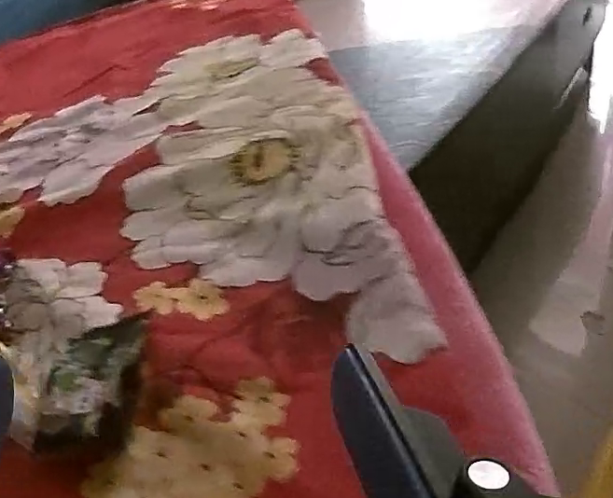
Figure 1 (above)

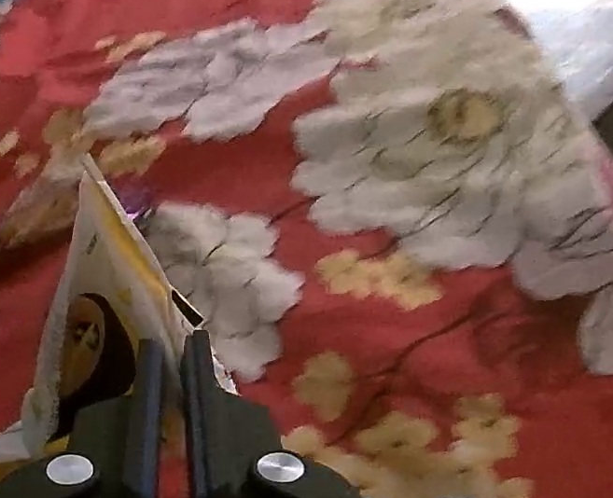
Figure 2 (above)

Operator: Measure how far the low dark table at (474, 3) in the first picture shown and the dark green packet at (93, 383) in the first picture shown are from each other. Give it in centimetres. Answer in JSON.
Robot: {"answer_cm": 88.1}
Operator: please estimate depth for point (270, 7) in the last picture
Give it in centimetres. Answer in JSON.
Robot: {"answer_cm": 42.1}
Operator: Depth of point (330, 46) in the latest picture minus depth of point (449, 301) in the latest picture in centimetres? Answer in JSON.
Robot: {"answer_cm": 14.1}
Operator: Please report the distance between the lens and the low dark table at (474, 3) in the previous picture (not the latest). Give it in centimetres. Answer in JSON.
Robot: {"answer_cm": 87.6}
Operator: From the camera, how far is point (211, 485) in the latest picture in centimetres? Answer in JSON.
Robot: {"answer_cm": 7.9}
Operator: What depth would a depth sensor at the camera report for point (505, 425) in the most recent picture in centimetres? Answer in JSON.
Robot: {"answer_cm": 17.6}
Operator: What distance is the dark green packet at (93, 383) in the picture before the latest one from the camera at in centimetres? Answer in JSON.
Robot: {"answer_cm": 22.9}
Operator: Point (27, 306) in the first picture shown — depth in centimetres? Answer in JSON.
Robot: {"answer_cm": 28.6}
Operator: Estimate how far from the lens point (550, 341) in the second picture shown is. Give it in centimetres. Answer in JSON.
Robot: {"answer_cm": 19.6}
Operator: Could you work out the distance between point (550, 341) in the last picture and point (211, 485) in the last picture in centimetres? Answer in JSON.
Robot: {"answer_cm": 15.6}
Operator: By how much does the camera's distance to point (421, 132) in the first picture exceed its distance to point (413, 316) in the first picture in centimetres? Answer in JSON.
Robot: {"answer_cm": 37.4}
